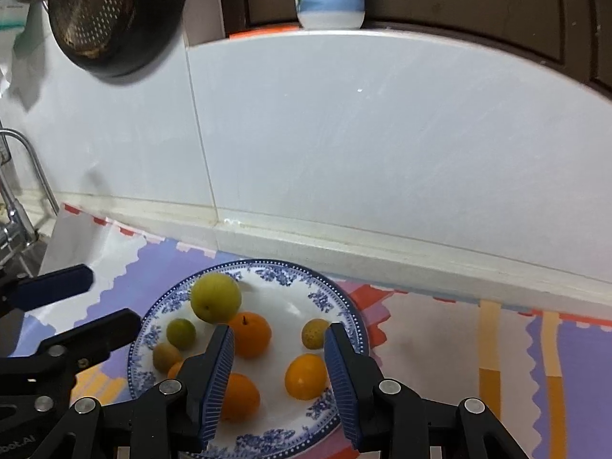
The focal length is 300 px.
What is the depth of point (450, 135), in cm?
19.4
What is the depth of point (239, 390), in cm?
19.2
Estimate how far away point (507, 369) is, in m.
0.201
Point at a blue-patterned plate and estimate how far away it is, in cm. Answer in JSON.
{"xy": [323, 301], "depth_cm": 28.4}
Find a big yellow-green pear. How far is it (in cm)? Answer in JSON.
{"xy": [216, 297], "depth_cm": 26.1}
